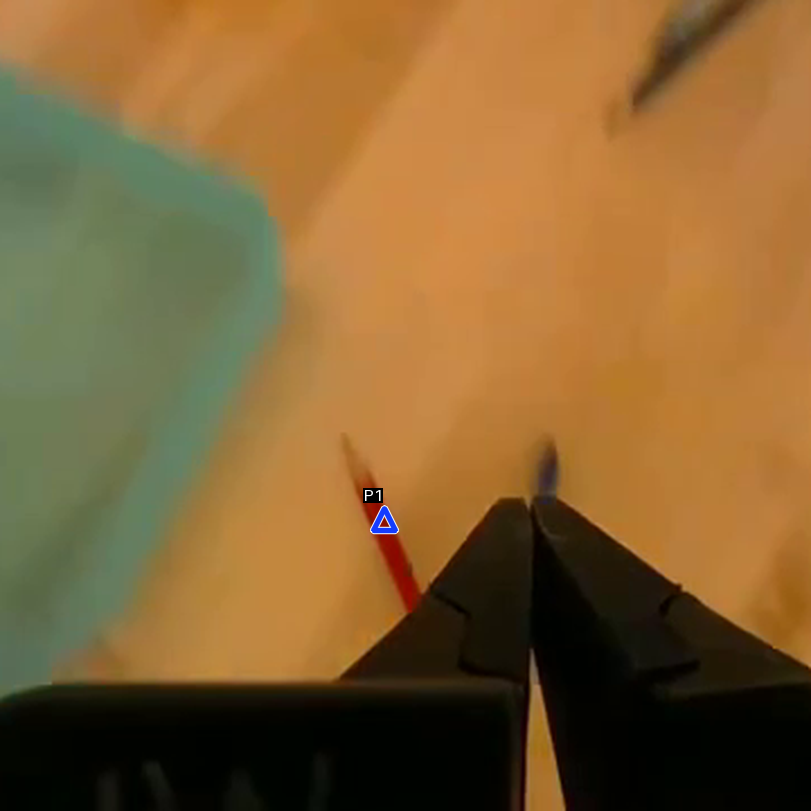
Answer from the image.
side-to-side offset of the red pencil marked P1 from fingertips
3.9 cm to the left.
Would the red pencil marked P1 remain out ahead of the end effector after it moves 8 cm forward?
Yes.
